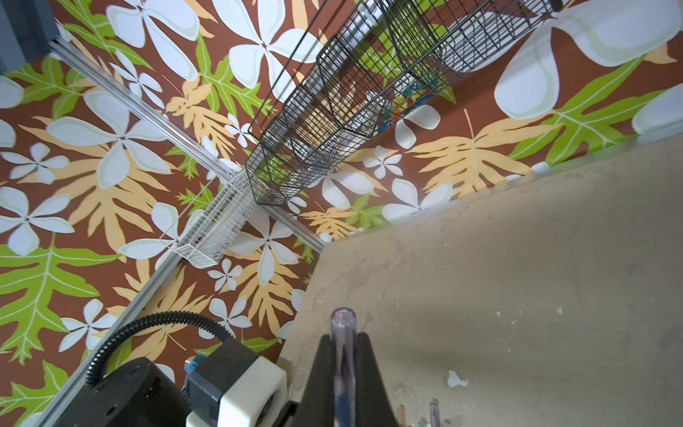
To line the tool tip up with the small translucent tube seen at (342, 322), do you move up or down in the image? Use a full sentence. To point straight at the small translucent tube seen at (342, 322), the robot's hand shifts in its camera picture up.
